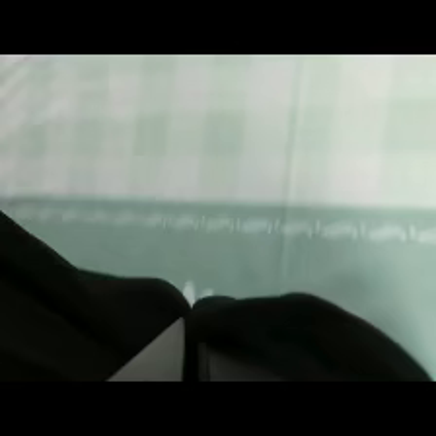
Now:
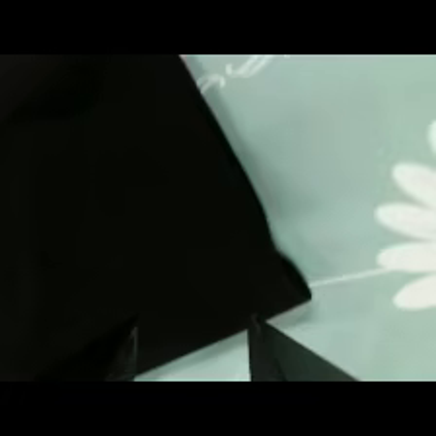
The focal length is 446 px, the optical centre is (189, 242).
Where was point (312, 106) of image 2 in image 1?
out of view
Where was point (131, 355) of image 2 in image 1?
on the gripper
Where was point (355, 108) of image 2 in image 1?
out of view
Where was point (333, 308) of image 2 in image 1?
out of view
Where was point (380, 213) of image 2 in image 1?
out of view
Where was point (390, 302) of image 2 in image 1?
out of view
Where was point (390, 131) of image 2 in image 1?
out of view
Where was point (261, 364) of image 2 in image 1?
on the gripper
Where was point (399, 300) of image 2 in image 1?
out of view
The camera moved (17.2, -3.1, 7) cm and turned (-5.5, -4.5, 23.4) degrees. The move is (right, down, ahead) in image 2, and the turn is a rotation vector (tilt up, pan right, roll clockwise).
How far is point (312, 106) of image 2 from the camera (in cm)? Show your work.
Match in image 1: out of view, so can't triangulate
Estimated depth ≈ 21.4 cm
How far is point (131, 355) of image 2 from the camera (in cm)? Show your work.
Match in image 1: it moves with the camera, so can't triangulate
Estimated depth ≈ 17.8 cm
